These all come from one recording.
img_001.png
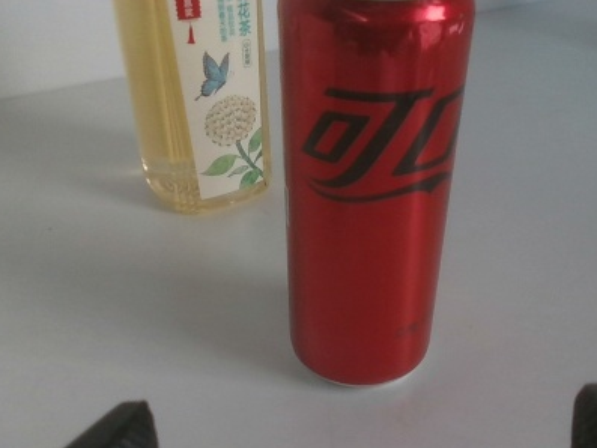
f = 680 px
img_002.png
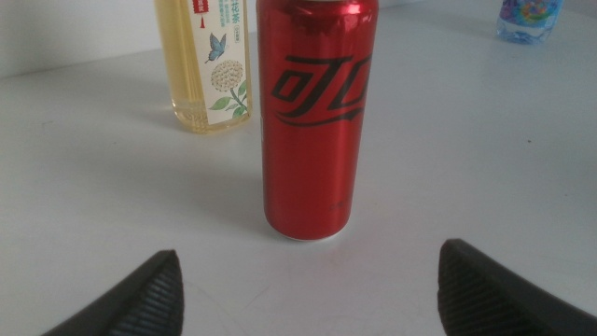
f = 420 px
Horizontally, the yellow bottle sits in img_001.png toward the left.
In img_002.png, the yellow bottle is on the left.
